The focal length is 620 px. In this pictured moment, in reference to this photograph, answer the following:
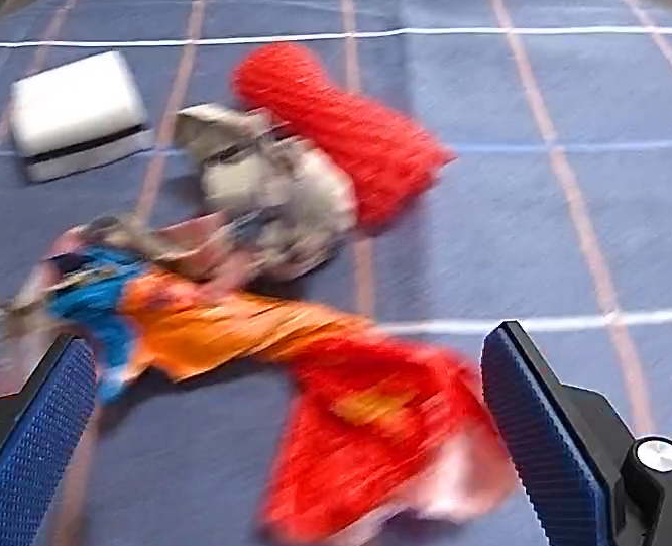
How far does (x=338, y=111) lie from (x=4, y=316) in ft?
0.504

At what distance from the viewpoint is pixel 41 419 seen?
0.088m

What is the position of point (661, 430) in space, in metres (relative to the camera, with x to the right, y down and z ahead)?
(0.106, 0.054, 0.180)

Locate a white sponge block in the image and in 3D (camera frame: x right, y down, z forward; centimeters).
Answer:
(83, 117), at (-11.1, -6.7, 25.3)

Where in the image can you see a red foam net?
(350, 117)

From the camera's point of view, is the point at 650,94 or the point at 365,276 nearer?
the point at 365,276

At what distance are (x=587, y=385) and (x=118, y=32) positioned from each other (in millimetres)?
308

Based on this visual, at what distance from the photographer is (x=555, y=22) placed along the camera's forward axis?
0.321m

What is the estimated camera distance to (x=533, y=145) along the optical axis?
0.870 ft

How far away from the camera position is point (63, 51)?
320 millimetres

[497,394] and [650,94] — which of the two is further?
[650,94]

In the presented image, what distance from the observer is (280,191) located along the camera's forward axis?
209mm

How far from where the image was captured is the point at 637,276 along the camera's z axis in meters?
0.219

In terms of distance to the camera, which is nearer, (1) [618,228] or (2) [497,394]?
(2) [497,394]

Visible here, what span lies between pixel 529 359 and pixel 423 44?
0.254m

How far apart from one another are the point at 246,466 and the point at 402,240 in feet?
0.338

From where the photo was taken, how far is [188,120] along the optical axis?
23.2 cm

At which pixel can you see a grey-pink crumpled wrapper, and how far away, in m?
[280, 188], 0.211 m

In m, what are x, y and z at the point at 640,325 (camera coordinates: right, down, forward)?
(0.109, 0.022, 0.206)

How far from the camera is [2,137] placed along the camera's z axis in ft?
0.915
